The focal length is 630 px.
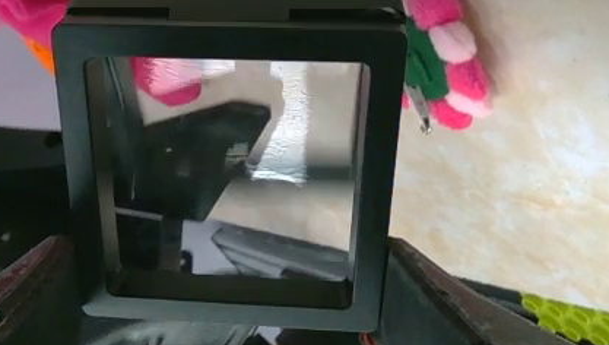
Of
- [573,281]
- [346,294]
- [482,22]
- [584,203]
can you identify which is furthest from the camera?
[573,281]

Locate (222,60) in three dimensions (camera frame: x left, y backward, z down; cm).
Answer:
(1.6, -12.1, -2.2)

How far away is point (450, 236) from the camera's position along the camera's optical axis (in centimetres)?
33.9

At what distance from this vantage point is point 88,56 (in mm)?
117

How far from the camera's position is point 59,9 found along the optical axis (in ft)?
1.024

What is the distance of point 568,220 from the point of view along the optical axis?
0.838ft

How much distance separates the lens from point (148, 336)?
18.0 centimetres

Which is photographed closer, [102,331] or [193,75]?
[193,75]

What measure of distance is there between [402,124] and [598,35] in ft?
0.387

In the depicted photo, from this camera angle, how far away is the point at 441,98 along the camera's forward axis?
0.232 meters

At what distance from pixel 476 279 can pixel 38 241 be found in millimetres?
232

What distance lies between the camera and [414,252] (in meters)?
0.127

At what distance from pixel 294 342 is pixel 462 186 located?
30.0 centimetres

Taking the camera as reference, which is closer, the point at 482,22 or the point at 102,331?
the point at 102,331

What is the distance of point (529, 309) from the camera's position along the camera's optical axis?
1.120 feet

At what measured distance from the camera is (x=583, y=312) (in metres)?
0.305

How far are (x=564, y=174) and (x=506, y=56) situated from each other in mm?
53

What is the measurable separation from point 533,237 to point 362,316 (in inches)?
6.69

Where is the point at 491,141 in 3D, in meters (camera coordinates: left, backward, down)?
(-0.072, -0.253, -0.012)

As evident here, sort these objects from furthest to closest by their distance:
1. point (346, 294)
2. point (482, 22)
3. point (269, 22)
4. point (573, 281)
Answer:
1. point (573, 281)
2. point (482, 22)
3. point (346, 294)
4. point (269, 22)

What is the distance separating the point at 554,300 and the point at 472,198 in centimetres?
7.3

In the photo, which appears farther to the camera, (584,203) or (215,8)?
(584,203)

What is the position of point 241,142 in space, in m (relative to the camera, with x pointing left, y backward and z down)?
(0.013, -0.129, -0.006)
